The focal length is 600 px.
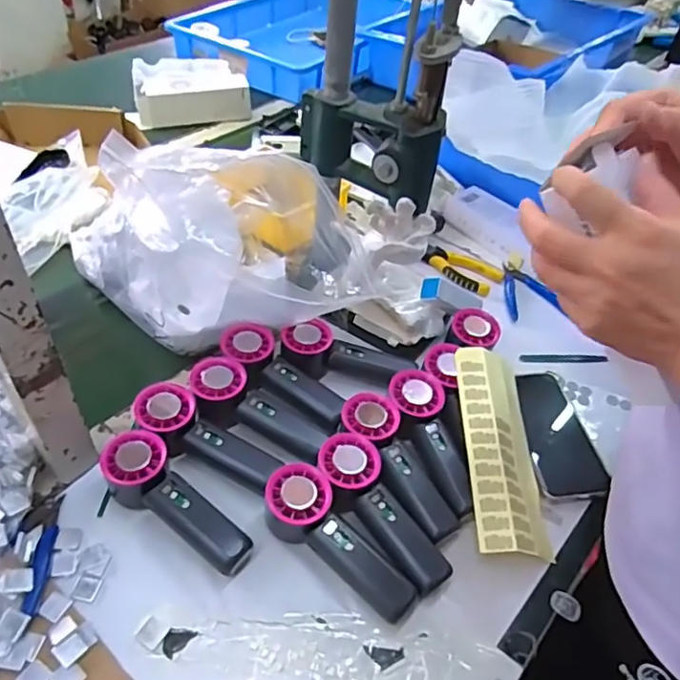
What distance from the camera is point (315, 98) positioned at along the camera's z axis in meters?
0.643

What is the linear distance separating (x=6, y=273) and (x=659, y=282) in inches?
16.29

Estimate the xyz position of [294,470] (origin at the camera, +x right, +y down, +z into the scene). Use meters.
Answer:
(-0.041, 0.118, 0.537)

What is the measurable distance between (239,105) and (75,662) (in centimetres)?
96.8

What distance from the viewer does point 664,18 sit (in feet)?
5.667

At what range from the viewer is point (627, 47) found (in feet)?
4.975

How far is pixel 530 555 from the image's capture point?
543 millimetres

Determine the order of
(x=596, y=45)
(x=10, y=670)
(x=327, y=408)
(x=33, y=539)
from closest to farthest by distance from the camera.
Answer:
(x=10, y=670), (x=33, y=539), (x=327, y=408), (x=596, y=45)

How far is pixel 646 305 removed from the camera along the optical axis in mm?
340

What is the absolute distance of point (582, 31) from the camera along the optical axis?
1551mm

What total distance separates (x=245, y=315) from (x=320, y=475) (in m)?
0.211

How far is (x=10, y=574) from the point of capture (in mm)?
482

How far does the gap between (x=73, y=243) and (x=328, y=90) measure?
42.6 centimetres

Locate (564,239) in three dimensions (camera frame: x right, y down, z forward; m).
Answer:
(0.133, -0.060, 0.354)

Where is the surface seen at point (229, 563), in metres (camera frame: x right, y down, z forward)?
(-0.095, 0.192, 0.509)

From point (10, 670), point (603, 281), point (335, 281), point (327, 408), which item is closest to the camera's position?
point (603, 281)

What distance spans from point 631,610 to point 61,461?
1.654 ft

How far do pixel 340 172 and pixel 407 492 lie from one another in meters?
0.358

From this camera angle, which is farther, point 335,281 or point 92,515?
point 335,281

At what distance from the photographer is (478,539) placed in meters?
0.539

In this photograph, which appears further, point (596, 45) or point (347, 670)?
point (596, 45)

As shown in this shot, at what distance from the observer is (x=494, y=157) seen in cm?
79.6
